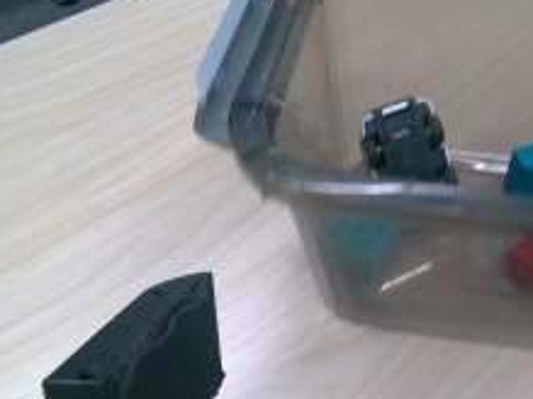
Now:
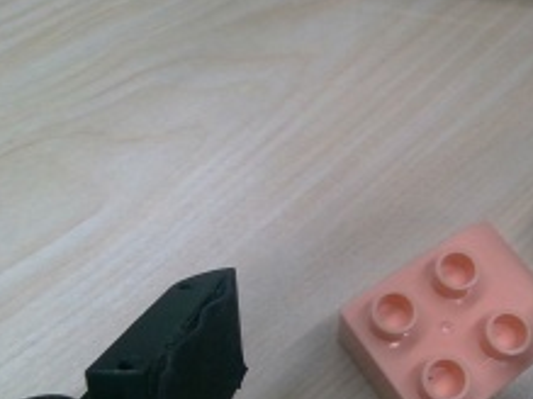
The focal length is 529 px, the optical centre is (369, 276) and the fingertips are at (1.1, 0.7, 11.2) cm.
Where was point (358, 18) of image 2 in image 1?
[367, 356]
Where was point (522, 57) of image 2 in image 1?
[469, 384]
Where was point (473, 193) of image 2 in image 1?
out of view
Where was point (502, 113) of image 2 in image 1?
out of view
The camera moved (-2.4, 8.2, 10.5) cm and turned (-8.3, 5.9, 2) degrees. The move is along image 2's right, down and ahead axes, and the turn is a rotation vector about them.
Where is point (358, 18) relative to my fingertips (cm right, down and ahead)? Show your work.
Same point in image 1: (367, 356)
Lens distortion: small
Corrected for the turn = (367, 356) rotated by (8.3, -5.9, -2) degrees = (314, 280)
Shift in y = 280 - 18 = 262 px
Pixels from centre = 280 - 276 = 4 px
Depth = (focal length * move down - pixels from centre * move ahead) / shift = (529 * 8.2 - 4 * 10.5) / 262 = (4337.8 - 42) / 262 = 4295.8 / 262 = 16.4 cm
Right of the camera = (x - centre x) * depth / focal length = (358 - 369) * 16.4 / 529 = -0.3 cm
Down from the camera = (y - centre y) * depth / focal length = (18 - 276) * 16.4 / 529 = -8.0 cm
Offset = (right, down, depth) - fingertips = (-0.3, -8.0, 16.4) - (1.1, 0.7, 11.2) = (-1.4, -8.7, 5.2) cm
Would closing now pinch that exact spot? no
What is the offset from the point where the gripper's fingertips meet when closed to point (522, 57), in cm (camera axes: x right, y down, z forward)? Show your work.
Same point in image 1: (469, 384)
Lens distortion: small
Corrected for the turn = (469, 384) rotated by (8.3, -5.9, -2) degrees = (414, 302)
Shift in y = 302 - 57 = 245 px
Pixels from centre = 302 - 276 = 26 px
Depth = (focal length * move down - pixels from centre * move ahead) / shift = (529 * 8.2 - 26 * 10.5) / 245 = (4337.8 - 273) / 245 = 4064.8 / 245 = 16.6 cm
Right of the camera = (x - centre x) * depth / focal length = (522 - 369) * 16.6 / 529 = 4.8 cm
Down from the camera = (y - centre y) * depth / focal length = (57 - 276) * 16.6 / 529 = -6.9 cm
Offset = (right, down, depth) - fingertips = (4.8, -6.9, 16.6) - (1.1, 0.7, 11.2) = (3.7, -7.6, 5.4) cm
Would closing now pinch that exact spot? no
